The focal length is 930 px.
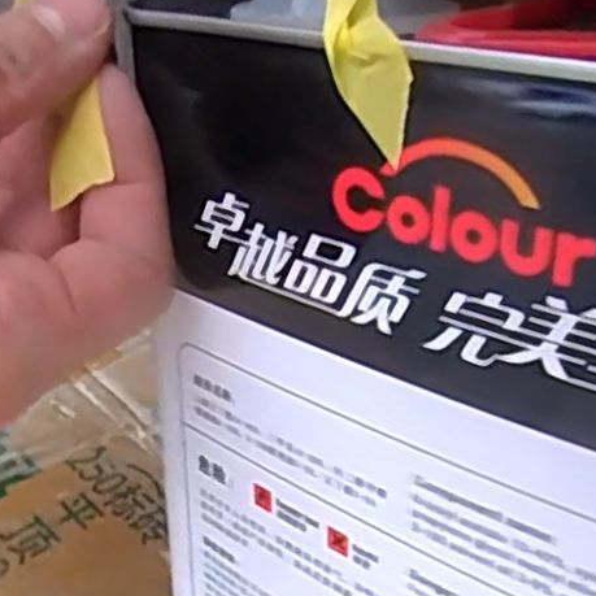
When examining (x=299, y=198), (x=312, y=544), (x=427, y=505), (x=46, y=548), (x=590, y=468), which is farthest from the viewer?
(x=46, y=548)

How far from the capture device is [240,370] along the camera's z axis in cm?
19.0

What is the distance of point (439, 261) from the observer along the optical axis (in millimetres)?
150

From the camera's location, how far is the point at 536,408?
0.148 m

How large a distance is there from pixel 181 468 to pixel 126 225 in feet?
0.222

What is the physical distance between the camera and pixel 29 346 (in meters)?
0.157

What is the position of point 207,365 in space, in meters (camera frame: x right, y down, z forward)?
(-0.020, 0.014, 0.199)

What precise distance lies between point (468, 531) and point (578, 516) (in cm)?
2.2

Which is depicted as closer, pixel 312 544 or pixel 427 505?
pixel 427 505

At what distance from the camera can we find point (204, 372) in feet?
0.657

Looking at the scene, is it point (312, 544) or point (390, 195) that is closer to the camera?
point (390, 195)

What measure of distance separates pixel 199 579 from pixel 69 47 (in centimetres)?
13.1

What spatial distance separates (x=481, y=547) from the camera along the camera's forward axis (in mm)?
164

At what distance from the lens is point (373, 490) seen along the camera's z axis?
0.177m

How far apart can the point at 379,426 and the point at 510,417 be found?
27 millimetres

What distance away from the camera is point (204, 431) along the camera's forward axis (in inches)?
8.22

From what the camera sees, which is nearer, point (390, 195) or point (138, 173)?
point (390, 195)

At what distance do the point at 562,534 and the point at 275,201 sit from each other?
0.099 m

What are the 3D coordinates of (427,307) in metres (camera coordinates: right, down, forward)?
(0.021, 0.001, 0.155)

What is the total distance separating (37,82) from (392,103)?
0.226 feet

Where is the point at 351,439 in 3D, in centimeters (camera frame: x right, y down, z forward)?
(1.0, 2.7, 17.7)

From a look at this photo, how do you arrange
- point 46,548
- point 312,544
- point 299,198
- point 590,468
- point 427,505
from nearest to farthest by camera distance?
point 590,468, point 427,505, point 312,544, point 299,198, point 46,548

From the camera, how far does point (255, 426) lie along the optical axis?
7.67 inches
